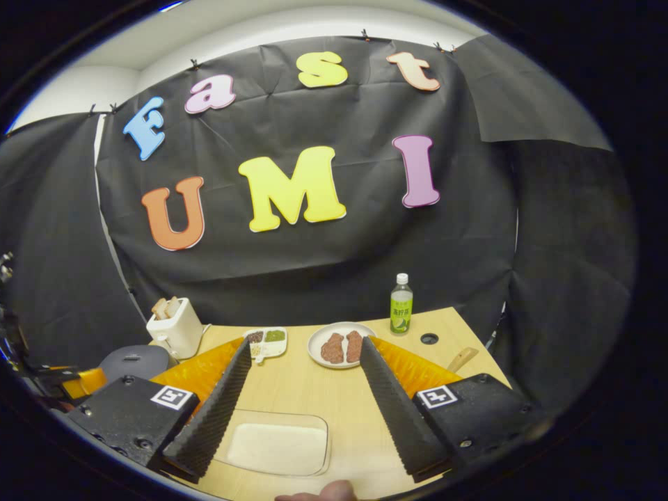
If you measured straight from the point at (x=339, y=401) to the point at (x=243, y=147) with a ruler, what would you get in centimetres? Leave out the unit.
Answer:
95.3
Depth reading at the point at (x=252, y=296) in centimetres? Leave out the unit.
Answer:
83.6
Camera distance of the point at (x=236, y=200) in centimetres? Leave out the unit.
Answer:
75.5
From this vantage point, how far off is the point at (x=442, y=121) in centimetres? Leave out the unit.
Answer:
69.0
What's the distance to the point at (x=339, y=401) from the camera position in centimetres? Leave out the unit.
Answer:
40.7
Between the point at (x=361, y=336) and the point at (x=304, y=197), which is at greater depth?
Answer:
point at (x=304, y=197)
Can you measure the point at (x=442, y=121) to the point at (x=361, y=336) in centimetres? Leave out the unit.
Answer:
96.6
